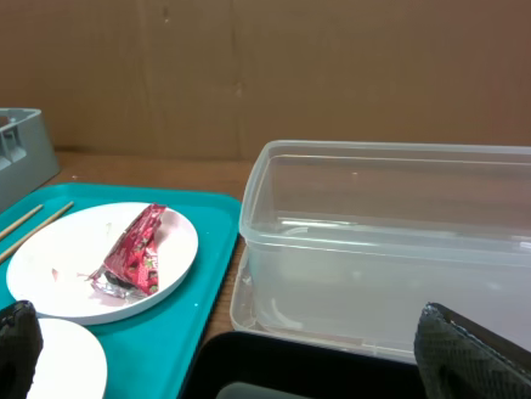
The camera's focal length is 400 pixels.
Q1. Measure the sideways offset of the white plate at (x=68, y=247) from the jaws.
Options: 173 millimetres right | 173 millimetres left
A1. 173 millimetres left

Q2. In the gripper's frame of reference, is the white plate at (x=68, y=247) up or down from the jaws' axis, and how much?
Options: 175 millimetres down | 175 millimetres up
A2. 175 millimetres down

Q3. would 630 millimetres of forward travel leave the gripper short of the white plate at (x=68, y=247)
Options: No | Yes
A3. No

